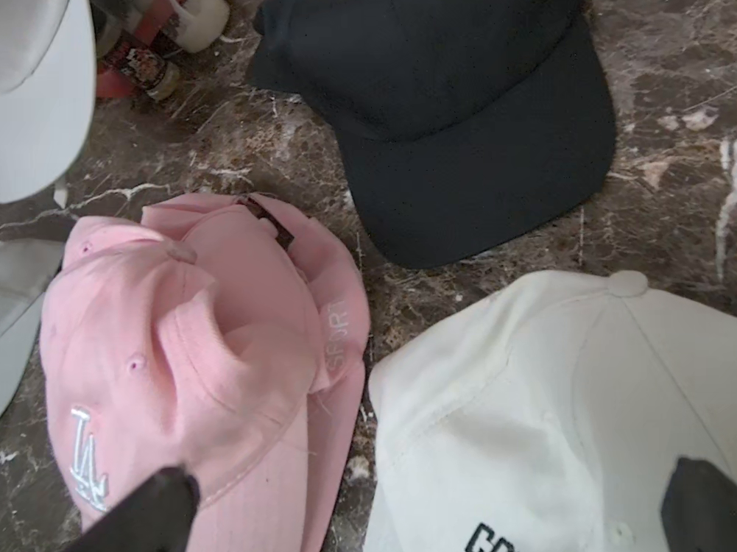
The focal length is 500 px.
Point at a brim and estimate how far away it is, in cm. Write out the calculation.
Pixel: (453, 193)
Edge pixels: (360, 216), (610, 97)
Apparent size = √((610 - 360)² + (216 - 97)²) = 277 px
Real size ≈ 16.8 cm
Depth = focal length × real size / apparent size = 500 × 16.8 / 277 = 30.3 cm
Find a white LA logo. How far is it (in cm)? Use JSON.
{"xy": [85, 447], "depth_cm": 21.3}
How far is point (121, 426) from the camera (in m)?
0.19
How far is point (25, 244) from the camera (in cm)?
44.0
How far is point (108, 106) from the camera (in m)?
0.56
